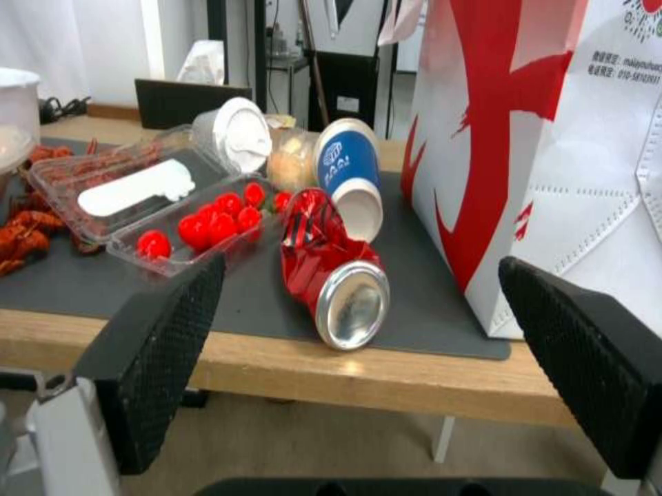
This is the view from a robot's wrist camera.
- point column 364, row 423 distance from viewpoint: 1119 mm.
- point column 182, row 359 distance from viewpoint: 90 mm.
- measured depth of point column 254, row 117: 503 mm.
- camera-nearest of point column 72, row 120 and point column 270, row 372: Point column 270, row 372.
